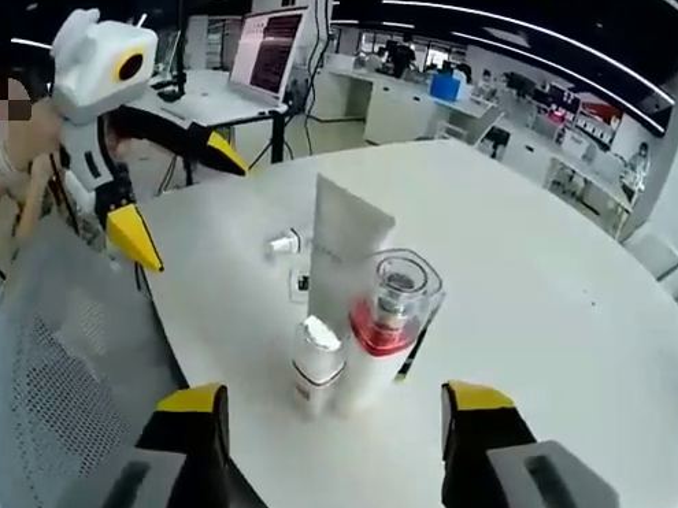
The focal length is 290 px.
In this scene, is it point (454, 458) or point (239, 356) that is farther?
point (239, 356)

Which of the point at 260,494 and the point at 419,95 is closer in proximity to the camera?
the point at 260,494

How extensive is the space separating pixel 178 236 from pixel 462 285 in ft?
1.416

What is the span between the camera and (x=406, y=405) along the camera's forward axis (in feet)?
0.812

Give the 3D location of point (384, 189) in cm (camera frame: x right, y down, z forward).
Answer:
(9.5, -13.5, 59.1)

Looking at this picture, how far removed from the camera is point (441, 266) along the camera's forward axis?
1.373 ft

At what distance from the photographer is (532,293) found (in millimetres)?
398

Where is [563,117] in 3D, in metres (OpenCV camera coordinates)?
(3.407, -2.098, 3.018)

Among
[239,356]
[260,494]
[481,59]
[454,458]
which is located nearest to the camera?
[454,458]

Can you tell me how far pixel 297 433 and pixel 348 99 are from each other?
387.5cm

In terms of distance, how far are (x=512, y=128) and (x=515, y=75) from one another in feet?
7.828

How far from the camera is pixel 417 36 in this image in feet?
12.894

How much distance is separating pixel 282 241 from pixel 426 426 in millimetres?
284

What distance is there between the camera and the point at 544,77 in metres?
3.221

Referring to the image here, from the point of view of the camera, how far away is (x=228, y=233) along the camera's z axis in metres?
0.417

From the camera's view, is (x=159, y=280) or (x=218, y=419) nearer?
(x=218, y=419)

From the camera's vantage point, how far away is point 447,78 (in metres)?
2.312

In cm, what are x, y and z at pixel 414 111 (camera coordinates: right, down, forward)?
(71.3, -135.0, 243.8)

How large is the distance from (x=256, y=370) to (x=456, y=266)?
325mm

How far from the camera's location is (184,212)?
44.6 centimetres

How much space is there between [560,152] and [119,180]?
2.861 metres

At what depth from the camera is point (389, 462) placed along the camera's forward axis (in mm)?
202

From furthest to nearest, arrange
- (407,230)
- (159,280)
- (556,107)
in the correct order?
(556,107) > (407,230) > (159,280)
